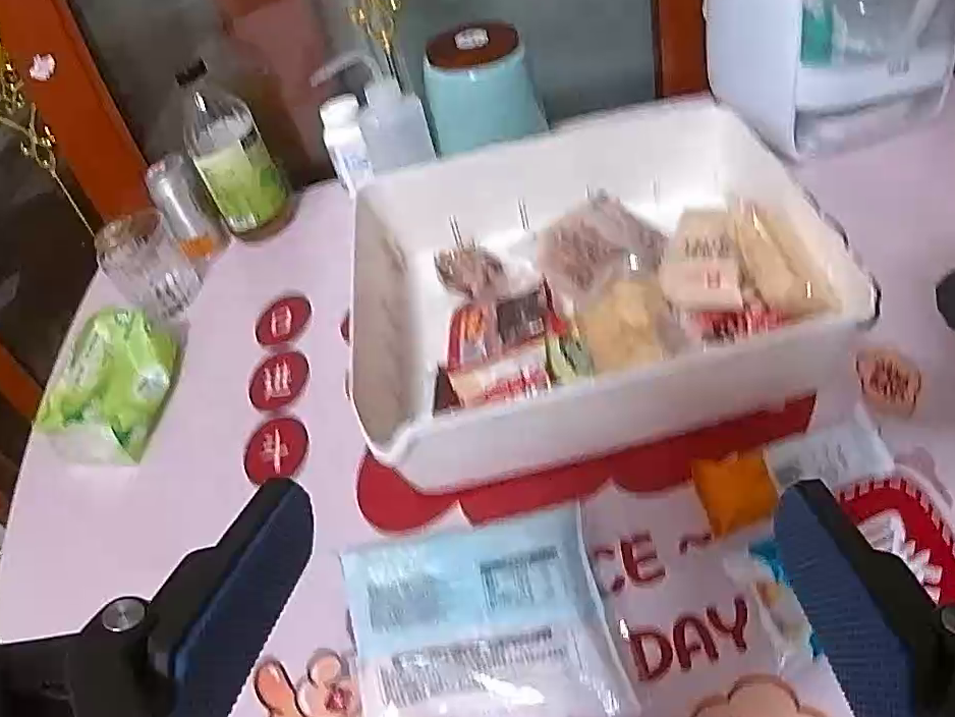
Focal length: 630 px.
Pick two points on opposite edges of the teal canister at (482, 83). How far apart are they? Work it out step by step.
Real size ≈ 9.4 cm
Opposite edges: (426, 97), (527, 72)
Apparent size = √((527 − 426)² + (97 − 72)²) = 104 px
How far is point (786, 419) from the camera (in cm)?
38.5
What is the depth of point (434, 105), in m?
0.549
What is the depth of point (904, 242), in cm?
47.2
